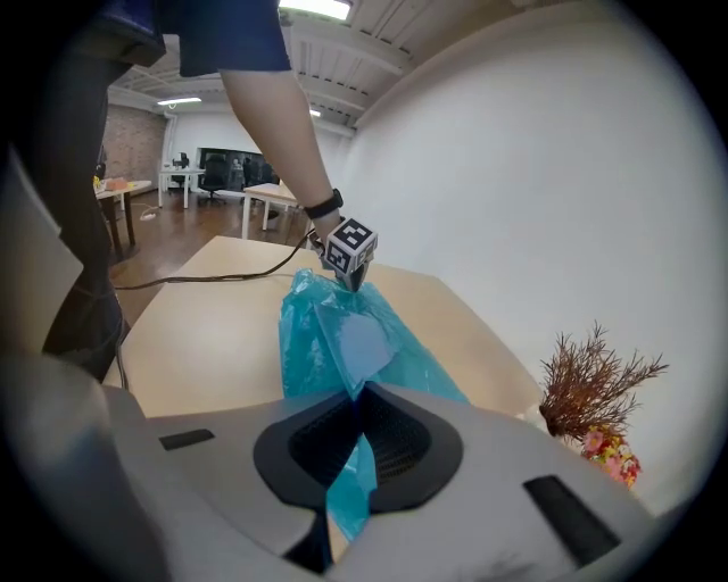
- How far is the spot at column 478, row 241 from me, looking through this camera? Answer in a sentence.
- The distance from the camera to the spot at column 478, row 241 comes out to 70.6 centimeters.
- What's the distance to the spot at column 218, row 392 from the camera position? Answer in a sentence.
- From the lens, the spot at column 218, row 392 is about 16.3 centimeters away.
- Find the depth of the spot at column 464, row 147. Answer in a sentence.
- The image puts the spot at column 464, row 147 at a depth of 74.2 centimeters.
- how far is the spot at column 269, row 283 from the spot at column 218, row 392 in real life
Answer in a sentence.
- The Euclidean distance from the spot at column 218, row 392 to the spot at column 269, row 283 measures 26.8 centimeters.
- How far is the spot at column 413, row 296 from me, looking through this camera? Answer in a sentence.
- The spot at column 413, row 296 lies at roughly 59.2 centimeters from the camera.
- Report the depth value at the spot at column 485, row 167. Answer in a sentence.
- The spot at column 485, row 167 sits 64.5 centimeters from the camera.
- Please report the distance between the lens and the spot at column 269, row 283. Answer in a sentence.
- Along the camera's viewing axis, the spot at column 269, row 283 is 37.8 centimeters out.
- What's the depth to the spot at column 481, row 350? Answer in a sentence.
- The spot at column 481, row 350 sits 45.8 centimeters from the camera.
